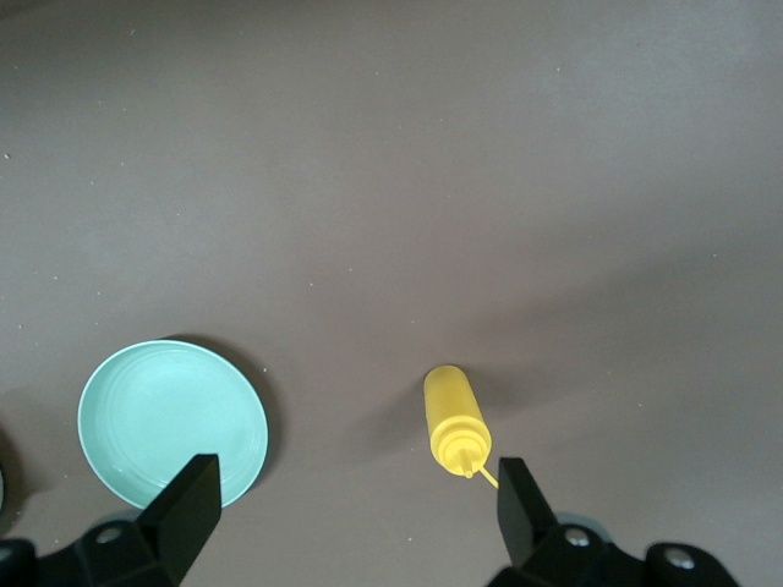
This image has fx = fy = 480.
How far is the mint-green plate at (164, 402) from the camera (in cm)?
50.8
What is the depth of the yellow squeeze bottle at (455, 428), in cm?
37.1
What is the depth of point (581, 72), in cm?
44.6
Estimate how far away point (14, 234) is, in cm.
48.2
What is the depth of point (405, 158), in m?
0.463
